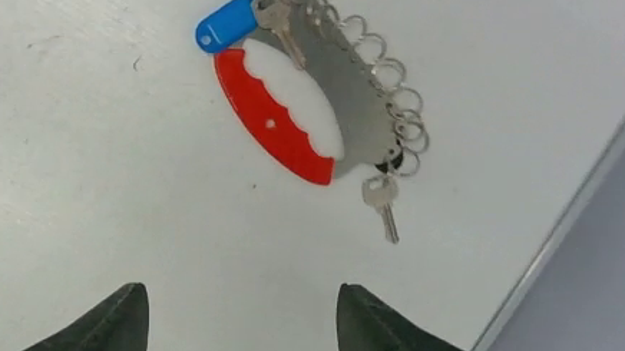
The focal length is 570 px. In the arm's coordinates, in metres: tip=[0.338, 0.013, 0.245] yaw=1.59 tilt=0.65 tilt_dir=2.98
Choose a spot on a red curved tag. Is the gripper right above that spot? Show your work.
Red curved tag: at (265, 118)
Where the gripper would land: (198, 169)
Gap right in the picture: about 0.046 m
Gap up in the picture: about 0.034 m
Picture right, in the arm's axes = (cos(yaw), sin(yaw)) = (cos(1.59), sin(1.59)) = (-0.019, 1.000)
Picture up, in the arm's axes = (-sin(yaw), cos(yaw)) = (-1.000, -0.019)
Move = gap right * picture right + gap up * picture up = 0.046 * (-0.019, 1.000) + 0.034 * (-1.000, -0.019) = (-0.035, 0.045) m
Goal = tip + move = (0.338, 0.013) + (-0.035, 0.045) = (0.303, 0.058) m
Length of the move = sqrt((-0.035)^2 + 0.045^2) = 0.057 m
Lined up (within 0.02 m)? 0.057 >= 0.02, so no
